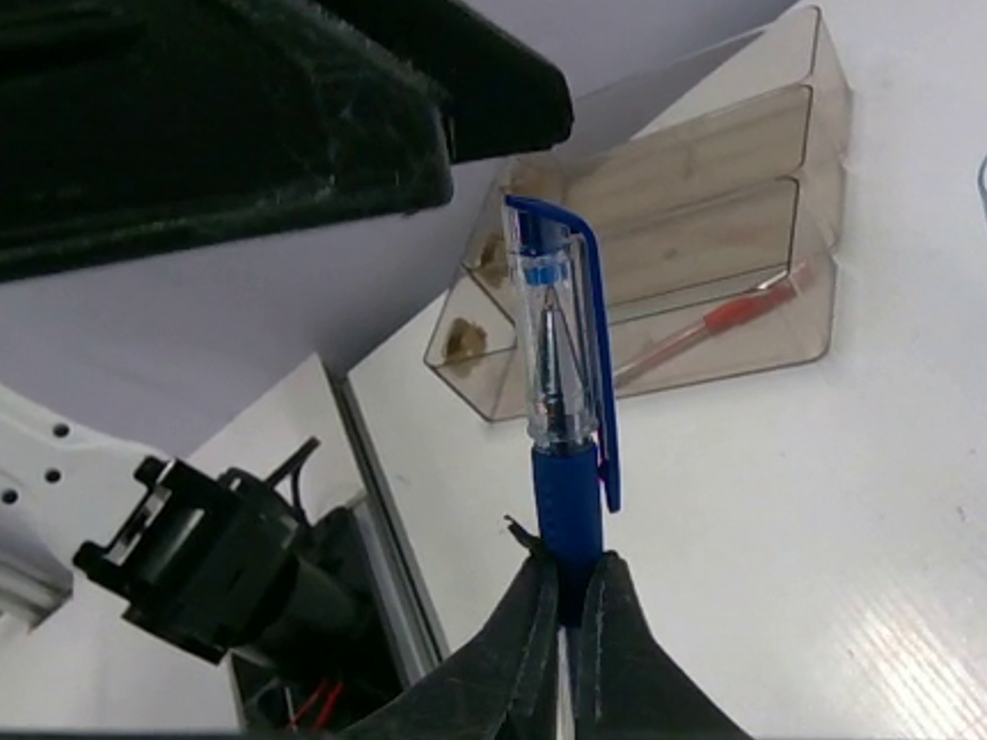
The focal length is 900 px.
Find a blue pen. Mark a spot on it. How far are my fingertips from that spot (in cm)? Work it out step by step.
Where the fingertips would meet: at (577, 578), depth ≈ 14.9 cm
Blue pen: at (550, 241), depth ≈ 12.5 cm
Ahead = object depth - fingertip depth = 12.5 - 14.9 = -2.4 cm
Right of the fingertips ≈ -0.3 cm
Down from the fingertips ≈ -5.0 cm
Total distance = √(ahead² + right² + down²) = √((-2.4)² + (-0.3)² + (-5.0)²) = 5.6 cm
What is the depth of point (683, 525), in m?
0.449
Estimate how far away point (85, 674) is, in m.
0.651
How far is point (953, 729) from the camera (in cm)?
33.0
